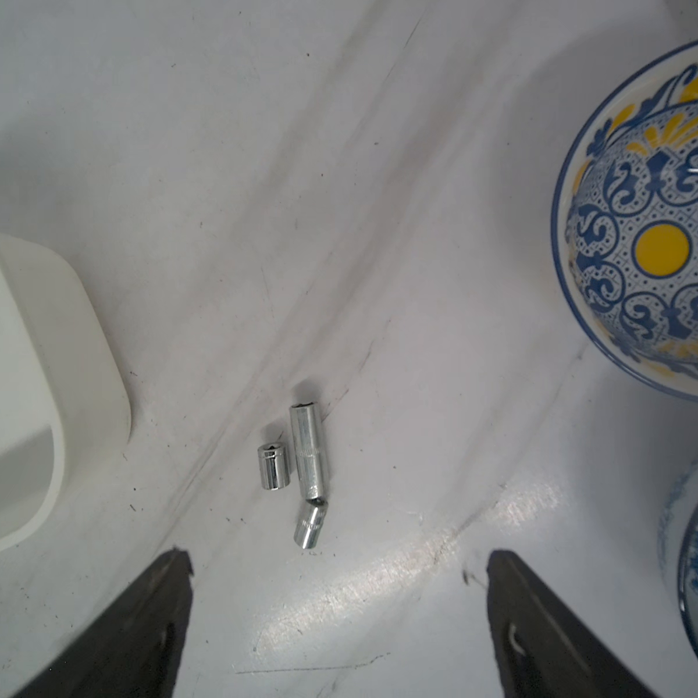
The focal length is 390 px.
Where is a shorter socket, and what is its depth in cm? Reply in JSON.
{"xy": [270, 454], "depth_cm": 22.5}
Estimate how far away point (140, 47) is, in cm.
22.8
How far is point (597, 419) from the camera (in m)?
0.198
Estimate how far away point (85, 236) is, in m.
0.240
